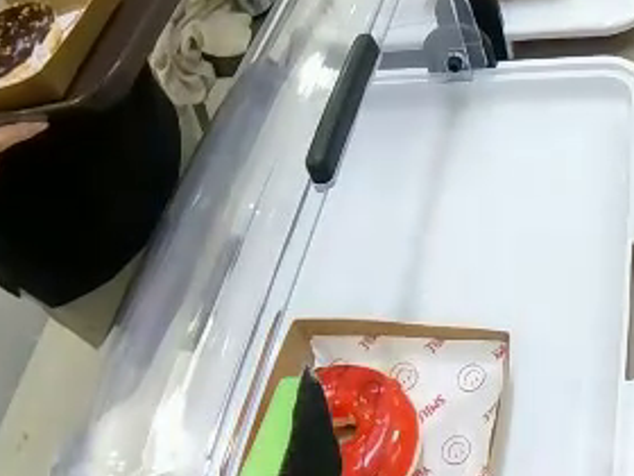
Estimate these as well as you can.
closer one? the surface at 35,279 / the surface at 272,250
surface at 272,250

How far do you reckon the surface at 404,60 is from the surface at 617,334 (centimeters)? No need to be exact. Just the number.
29

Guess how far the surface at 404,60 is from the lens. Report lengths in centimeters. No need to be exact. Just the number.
65

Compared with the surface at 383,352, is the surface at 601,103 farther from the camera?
yes

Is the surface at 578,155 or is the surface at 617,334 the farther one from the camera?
surface at 578,155

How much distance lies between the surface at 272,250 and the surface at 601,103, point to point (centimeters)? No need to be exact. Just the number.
27

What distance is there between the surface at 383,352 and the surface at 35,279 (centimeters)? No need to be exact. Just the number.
41

